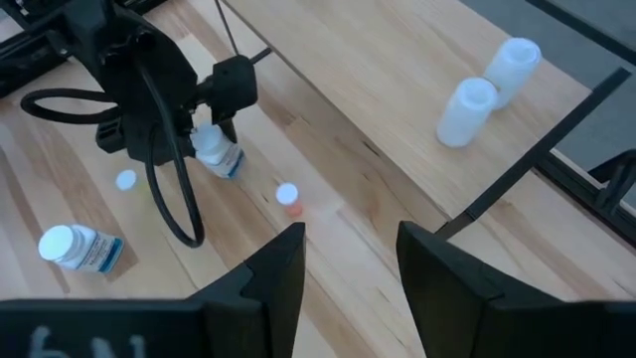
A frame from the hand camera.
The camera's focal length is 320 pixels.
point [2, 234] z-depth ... 45.8 cm
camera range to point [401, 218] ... 42.8 cm
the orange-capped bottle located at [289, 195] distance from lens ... 38.4 cm
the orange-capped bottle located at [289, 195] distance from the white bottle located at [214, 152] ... 10.4 cm
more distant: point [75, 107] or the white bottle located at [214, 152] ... Point [75, 107]
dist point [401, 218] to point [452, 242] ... 7.0 cm
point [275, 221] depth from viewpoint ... 43.8 cm
